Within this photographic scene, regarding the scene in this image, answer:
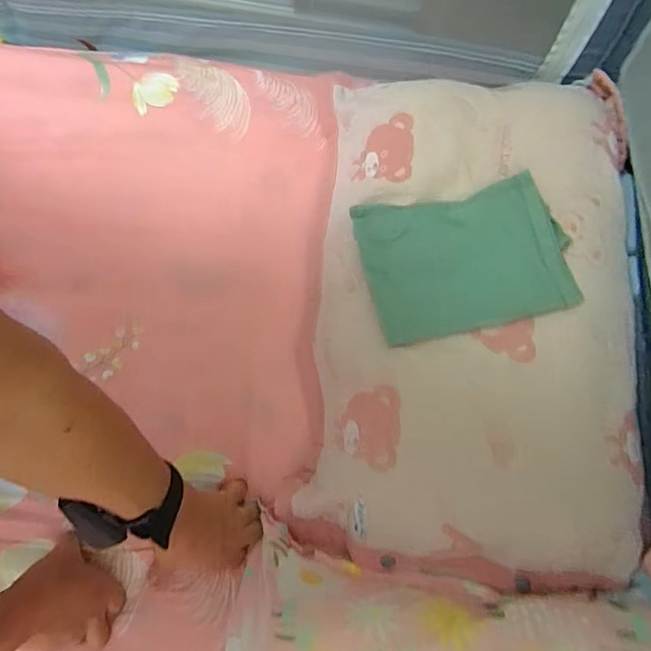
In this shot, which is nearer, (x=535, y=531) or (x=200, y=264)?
(x=535, y=531)

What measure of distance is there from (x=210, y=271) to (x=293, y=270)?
0.317 feet

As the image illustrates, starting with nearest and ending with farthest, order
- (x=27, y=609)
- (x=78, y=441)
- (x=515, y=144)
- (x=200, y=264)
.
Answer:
(x=78, y=441) → (x=27, y=609) → (x=515, y=144) → (x=200, y=264)

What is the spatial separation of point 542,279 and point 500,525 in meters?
0.234

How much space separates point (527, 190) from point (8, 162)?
1.990 feet

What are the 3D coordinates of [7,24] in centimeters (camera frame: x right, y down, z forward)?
(-50.9, -48.3, 75.5)

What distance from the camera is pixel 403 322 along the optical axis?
0.489 m

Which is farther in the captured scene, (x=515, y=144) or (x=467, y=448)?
(x=515, y=144)

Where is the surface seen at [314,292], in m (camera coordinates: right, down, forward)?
(-0.012, -0.039, 0.553)

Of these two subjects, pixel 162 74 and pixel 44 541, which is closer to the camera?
pixel 44 541

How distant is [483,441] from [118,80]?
60.3cm

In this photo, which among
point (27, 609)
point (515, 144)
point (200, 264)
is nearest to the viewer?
point (27, 609)

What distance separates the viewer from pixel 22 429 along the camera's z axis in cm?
25.1

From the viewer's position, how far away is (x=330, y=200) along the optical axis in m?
0.574

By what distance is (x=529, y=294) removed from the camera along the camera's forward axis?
1.553 feet

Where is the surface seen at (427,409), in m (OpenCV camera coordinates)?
(0.099, 0.081, 0.465)

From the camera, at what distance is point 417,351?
482mm

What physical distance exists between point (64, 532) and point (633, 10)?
0.822 m

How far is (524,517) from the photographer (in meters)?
0.424

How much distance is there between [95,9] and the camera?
2.206 ft

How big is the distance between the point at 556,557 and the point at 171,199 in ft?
1.798

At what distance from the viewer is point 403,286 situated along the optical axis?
0.492m

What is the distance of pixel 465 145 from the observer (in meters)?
0.511
